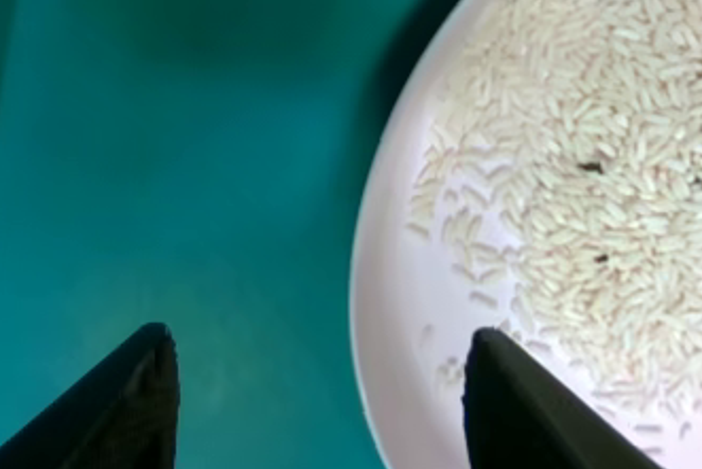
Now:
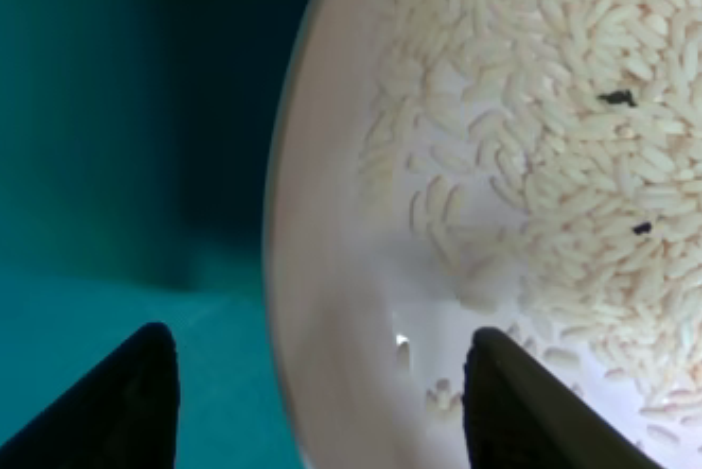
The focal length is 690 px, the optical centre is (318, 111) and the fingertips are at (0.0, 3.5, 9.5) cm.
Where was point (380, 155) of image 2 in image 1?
[427, 189]
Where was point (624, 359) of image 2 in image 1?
[583, 353]
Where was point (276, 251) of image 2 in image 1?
[356, 247]
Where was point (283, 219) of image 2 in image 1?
[358, 226]
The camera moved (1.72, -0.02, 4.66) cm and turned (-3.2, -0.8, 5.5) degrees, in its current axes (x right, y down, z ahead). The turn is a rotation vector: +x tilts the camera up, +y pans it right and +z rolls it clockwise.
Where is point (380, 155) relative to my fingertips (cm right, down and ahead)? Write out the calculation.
Match in image 1: (427, 189)
Lens distortion: small
Without the rotation = (427, 189) rotated by (3.2, 0.8, -5.5) degrees = (442, 139)
Parallax in x = 442 - 380 = 62 px
Pixels from centre = 442 - 318 = 124 px
Depth = (focal length * move right - pixels from centre * move ahead) / parallax = (690 * 1.72 - 124 * 4.66) / 62 = (1186.8 - 577.84) / 62 = 608.96 / 62 = 9.8 cm
Right of the camera = (x - centre x) * depth / focal length = (380 - 318) * 9.8 / 690 = 0.9 cm
Down from the camera = (y - centre y) * depth / focal length = (155 - 111) * 9.8 / 690 = 0.6 cm
Offset = (right, down, depth) - fingertips = (0.9, 0.6, 9.8) - (0.0, 3.5, 9.5) = (0.9, -2.9, 0.3) cm
Is that point where the fingertips would close? no
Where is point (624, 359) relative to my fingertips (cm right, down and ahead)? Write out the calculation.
Match in image 1: (583, 353)
Lens distortion: small
Without the rotation = (583, 353) rotated by (3.2, 0.8, -5.5) degrees = (610, 285)
Parallax in y = 285 - 359 = -74 px
Pixels from centre = 285 - 111 = 174 px
Depth = (focal length * move down - pixels from centre * move ahead) / parallax = (690 * (-0.02) - 174 * 4.66) / (-74) = (-13.8 - 810.84) / (-74) = -824.64 / (-74) = 11.1 cm
Right of the camera = (x - centre x) * depth / focal length = (624 - 318) * 11.1 / 690 = 4.9 cm
Down from the camera = (y - centre y) * depth / focal length = (359 - 111) * 11.1 / 690 = 4.0 cm
Offset = (right, down, depth) - fingertips = (4.9, 4.0, 11.1) - (0.0, 3.5, 9.5) = (4.9, 0.5, 1.6) cm
Is that point where the fingertips would close? maybe
